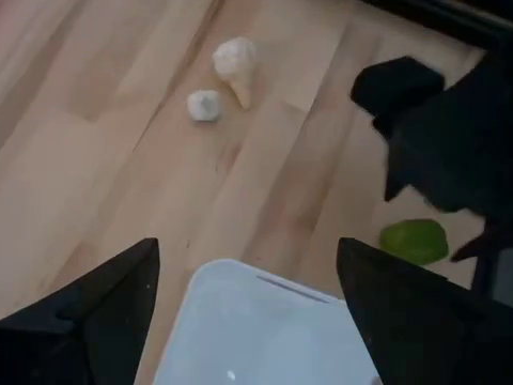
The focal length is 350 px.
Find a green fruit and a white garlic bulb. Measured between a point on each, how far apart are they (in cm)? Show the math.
Green fruit: at (412, 239), depth ≈ 28.0 cm
White garlic bulb: at (235, 52), depth ≈ 32.0 cm
Offset in the image plane ≈ 22.0 cm
Depth offset = 32.0 − 28.0 = 4.0 cm
Straight-line distance = √(offset in the image plane² + depth offset²) = √(22.0² + 4.0²) = 22.4 cm
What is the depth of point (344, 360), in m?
0.277
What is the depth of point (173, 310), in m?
0.287
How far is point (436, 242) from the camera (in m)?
0.277
